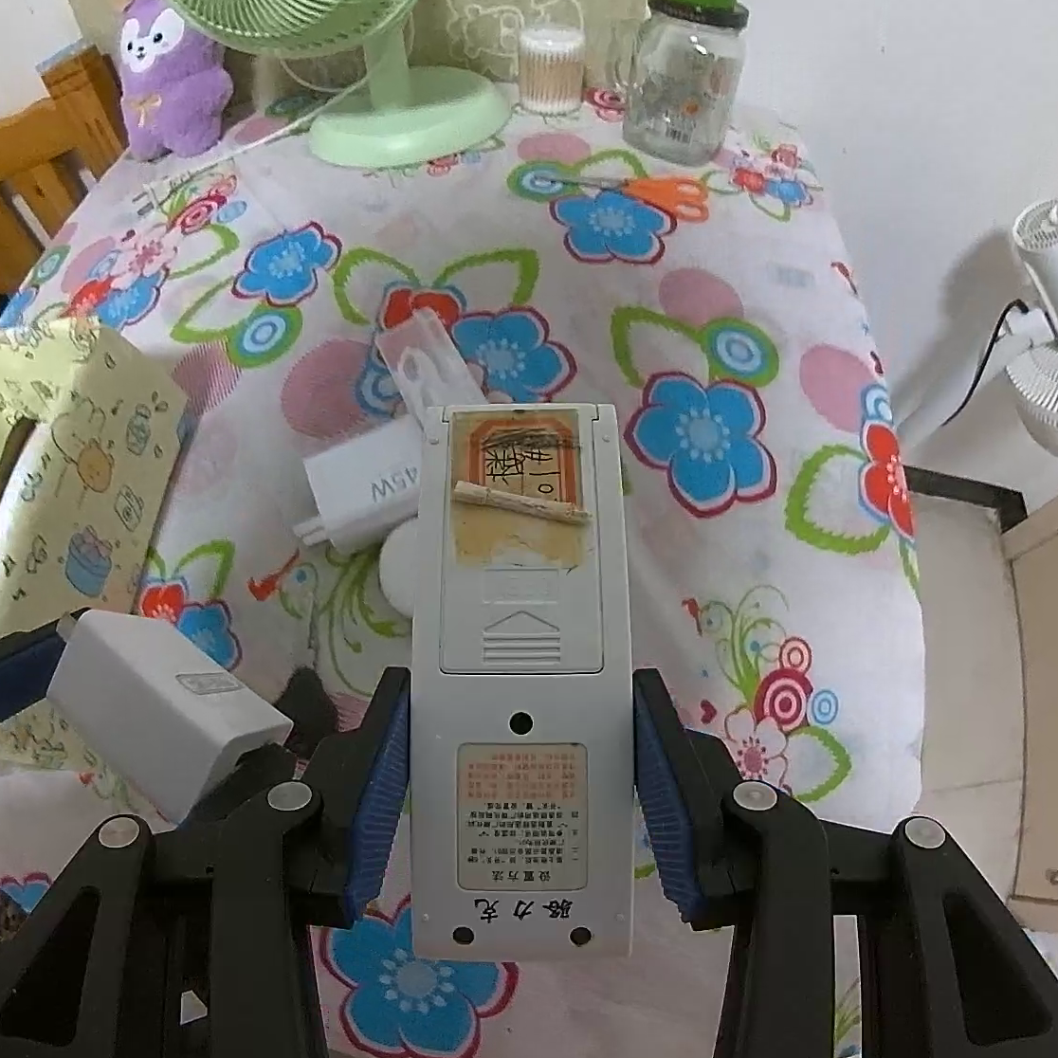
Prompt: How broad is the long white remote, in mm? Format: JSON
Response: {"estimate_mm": 43}

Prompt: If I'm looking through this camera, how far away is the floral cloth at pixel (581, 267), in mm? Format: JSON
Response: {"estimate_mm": 332}

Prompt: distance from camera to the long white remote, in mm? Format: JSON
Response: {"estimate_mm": 105}

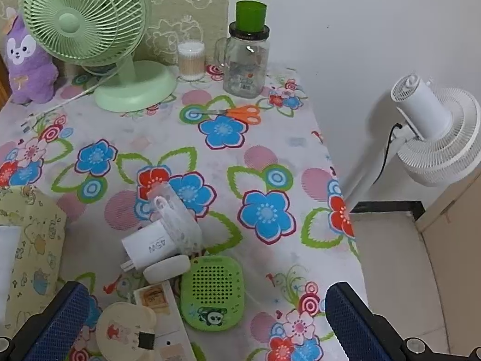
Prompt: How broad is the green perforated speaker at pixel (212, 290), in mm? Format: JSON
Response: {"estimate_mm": 74}

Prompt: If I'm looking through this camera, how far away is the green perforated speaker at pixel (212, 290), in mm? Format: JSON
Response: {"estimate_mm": 322}

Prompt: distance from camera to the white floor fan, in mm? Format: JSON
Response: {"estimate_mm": 488}

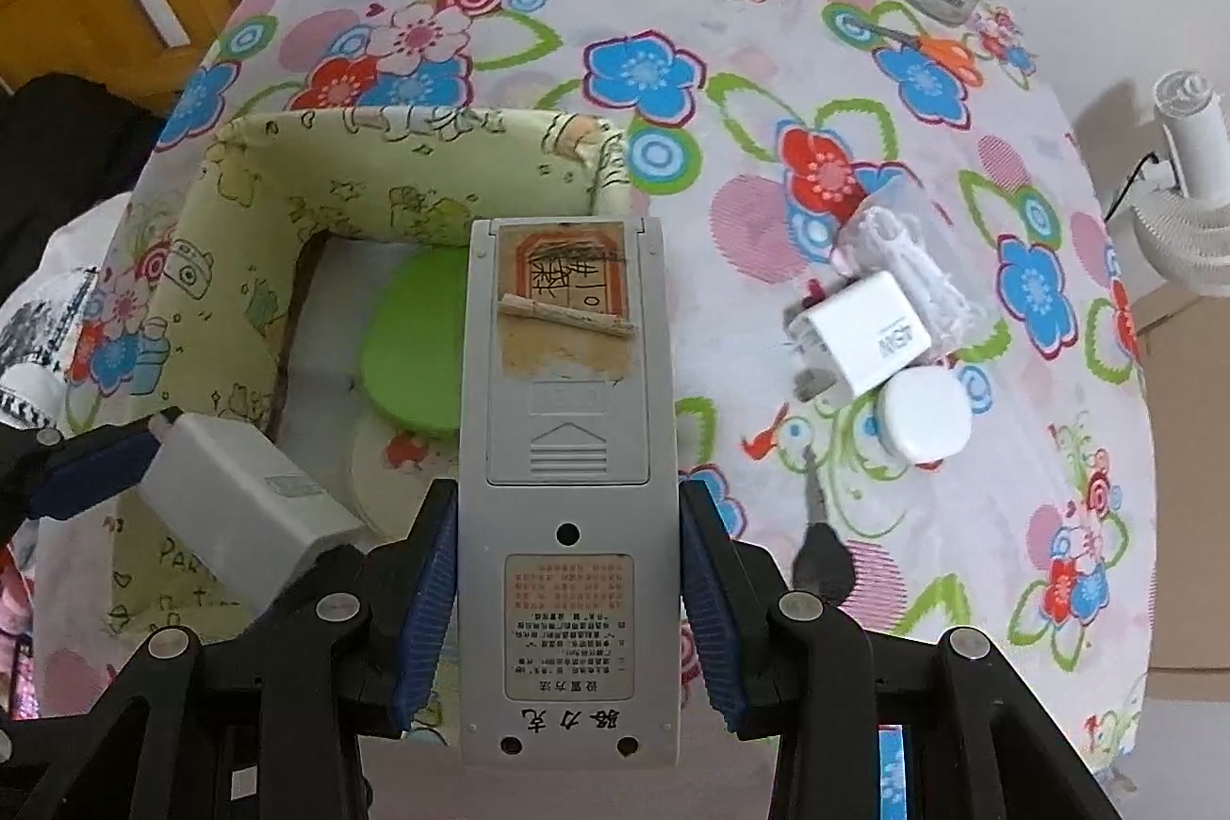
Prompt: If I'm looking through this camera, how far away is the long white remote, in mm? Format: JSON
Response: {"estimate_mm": 113}

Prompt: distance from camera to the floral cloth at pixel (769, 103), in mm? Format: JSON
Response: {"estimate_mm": 318}

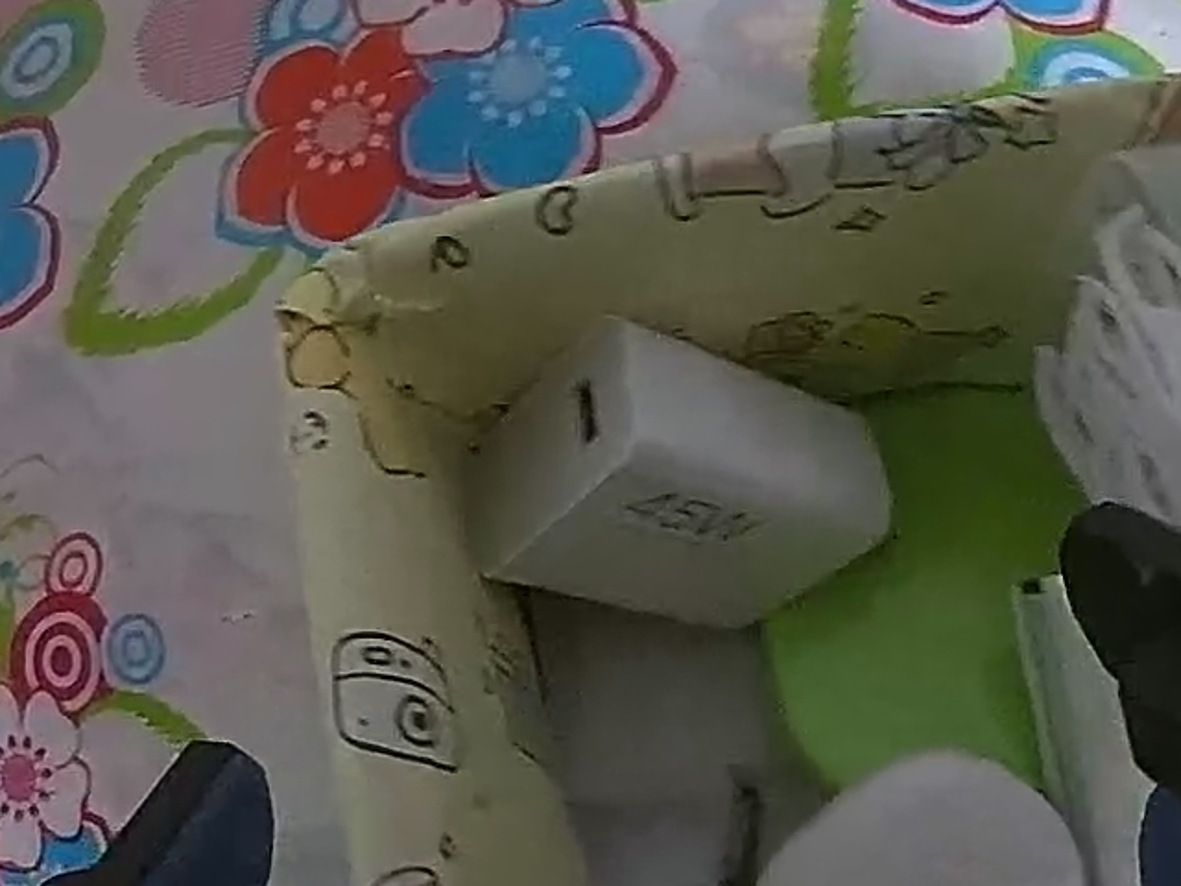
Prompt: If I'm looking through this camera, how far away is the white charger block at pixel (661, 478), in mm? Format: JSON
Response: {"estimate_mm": 169}

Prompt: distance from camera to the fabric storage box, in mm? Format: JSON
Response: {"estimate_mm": 179}

